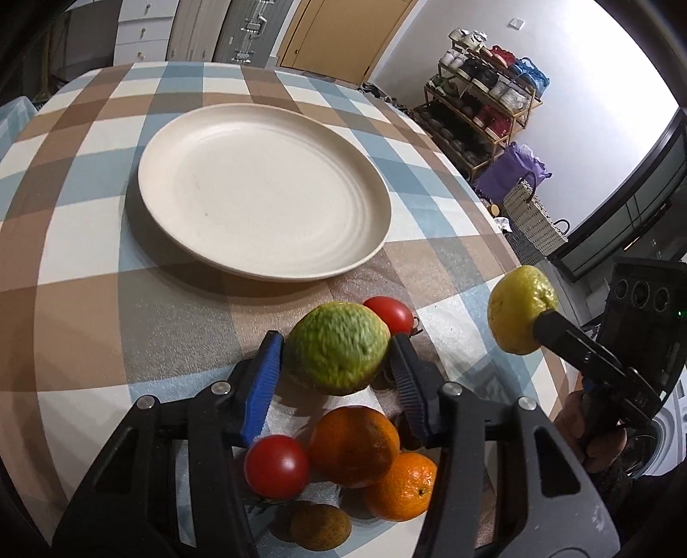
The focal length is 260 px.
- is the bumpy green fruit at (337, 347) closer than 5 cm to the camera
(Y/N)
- N
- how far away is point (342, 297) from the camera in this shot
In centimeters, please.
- approx. 17.5 cm
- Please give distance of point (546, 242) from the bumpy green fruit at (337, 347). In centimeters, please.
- approx. 121.5 cm
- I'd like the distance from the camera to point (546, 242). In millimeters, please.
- approx. 884 mm
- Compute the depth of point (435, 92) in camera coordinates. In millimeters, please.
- approx. 1387 mm
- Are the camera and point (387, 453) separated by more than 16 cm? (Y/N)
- N
